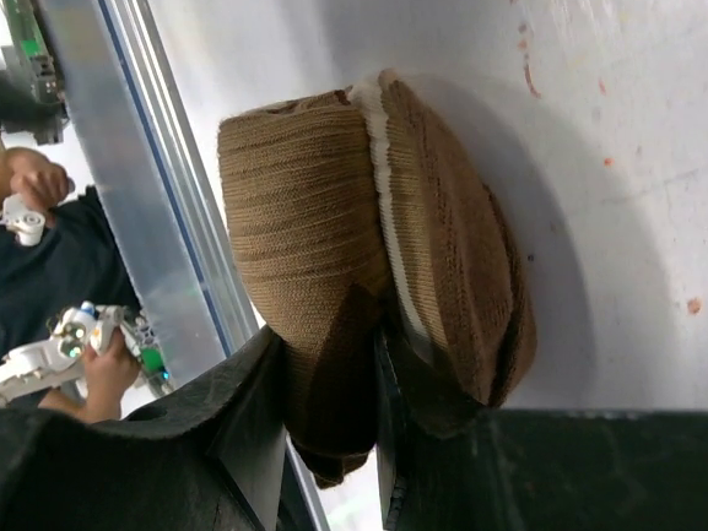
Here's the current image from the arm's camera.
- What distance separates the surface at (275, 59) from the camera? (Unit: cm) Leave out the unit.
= 16.4
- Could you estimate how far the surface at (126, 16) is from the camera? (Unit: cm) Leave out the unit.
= 28.9
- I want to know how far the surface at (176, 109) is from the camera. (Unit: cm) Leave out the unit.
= 27.4
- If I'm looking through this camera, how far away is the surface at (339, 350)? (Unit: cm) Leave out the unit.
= 12.0
